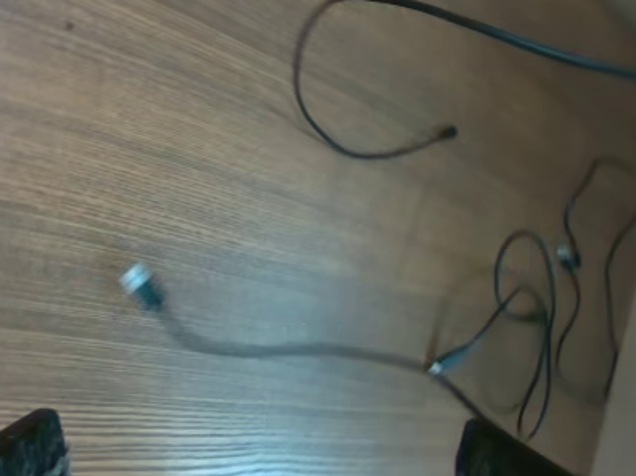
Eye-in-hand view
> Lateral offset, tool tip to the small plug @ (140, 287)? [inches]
left 3.6 in
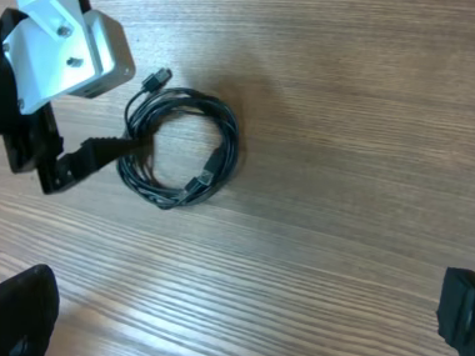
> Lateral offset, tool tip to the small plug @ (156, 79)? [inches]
left 4.3 in
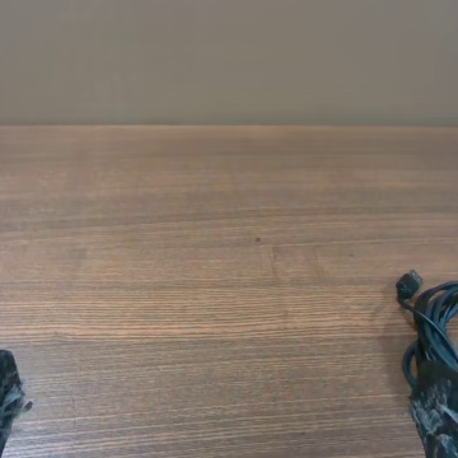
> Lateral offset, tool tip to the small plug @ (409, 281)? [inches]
right 5.8 in
